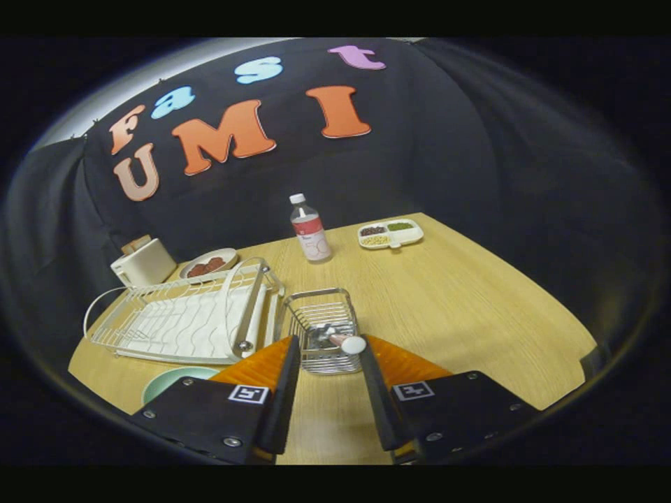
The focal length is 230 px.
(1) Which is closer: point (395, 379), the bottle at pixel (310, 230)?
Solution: point (395, 379)
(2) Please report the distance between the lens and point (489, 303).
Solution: about 27.4 cm
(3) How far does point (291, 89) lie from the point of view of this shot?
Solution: about 47.1 cm
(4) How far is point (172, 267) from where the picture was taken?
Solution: about 64.2 cm
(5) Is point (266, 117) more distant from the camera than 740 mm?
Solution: no
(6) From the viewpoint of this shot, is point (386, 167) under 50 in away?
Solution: yes
